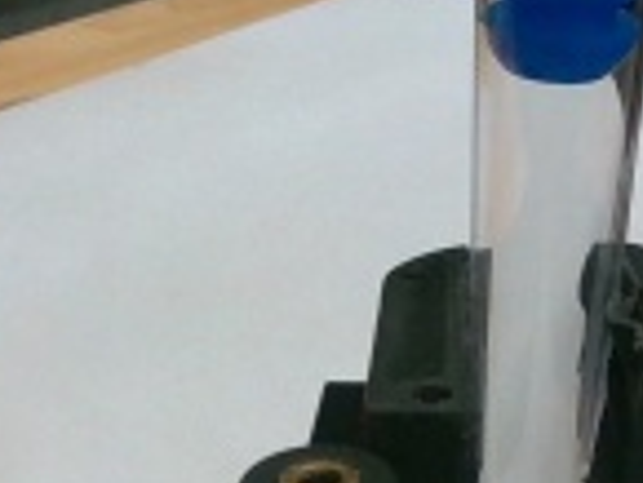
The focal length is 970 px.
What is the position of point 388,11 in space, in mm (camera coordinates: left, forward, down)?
(-39, 553, -130)

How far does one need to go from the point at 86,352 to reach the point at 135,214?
0.077 metres

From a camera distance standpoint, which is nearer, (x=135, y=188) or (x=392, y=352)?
(x=392, y=352)

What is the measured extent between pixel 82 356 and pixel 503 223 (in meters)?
0.261

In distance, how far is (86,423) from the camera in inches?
11.48

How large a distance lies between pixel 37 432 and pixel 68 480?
0.073 feet

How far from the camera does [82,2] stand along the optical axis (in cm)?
205.2

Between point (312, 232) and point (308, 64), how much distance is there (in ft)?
0.477

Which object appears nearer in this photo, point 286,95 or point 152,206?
point 152,206

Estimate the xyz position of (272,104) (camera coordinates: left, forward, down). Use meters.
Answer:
(0.021, 0.456, -0.063)

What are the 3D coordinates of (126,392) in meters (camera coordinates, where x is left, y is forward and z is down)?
(0.059, 0.302, 0.046)

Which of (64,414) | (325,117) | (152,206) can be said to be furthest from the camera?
(325,117)

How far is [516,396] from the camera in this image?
7.8 centimetres

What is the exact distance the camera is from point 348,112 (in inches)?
17.88

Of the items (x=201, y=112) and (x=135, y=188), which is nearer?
(x=135, y=188)

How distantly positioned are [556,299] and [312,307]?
10.48 inches

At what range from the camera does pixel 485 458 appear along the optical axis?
3.21 inches

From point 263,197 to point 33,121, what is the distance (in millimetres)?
112

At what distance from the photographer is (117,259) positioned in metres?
0.356

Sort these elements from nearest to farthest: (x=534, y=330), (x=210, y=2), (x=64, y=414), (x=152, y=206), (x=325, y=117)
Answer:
(x=534, y=330) < (x=64, y=414) < (x=152, y=206) < (x=325, y=117) < (x=210, y=2)

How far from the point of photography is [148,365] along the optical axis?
31.2cm

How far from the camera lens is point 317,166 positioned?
414 millimetres

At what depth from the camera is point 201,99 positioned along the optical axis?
45.8 centimetres
